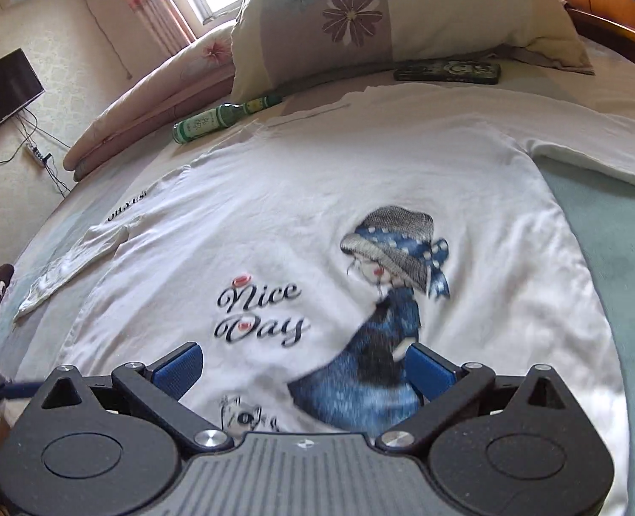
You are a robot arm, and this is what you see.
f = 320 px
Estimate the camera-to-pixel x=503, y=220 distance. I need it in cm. Approximately 17.4cm.
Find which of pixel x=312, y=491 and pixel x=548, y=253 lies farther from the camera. Pixel x=548, y=253.
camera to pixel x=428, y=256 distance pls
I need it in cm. Approximately 18.2cm.
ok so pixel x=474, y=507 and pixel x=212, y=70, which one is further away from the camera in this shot Pixel x=212, y=70.
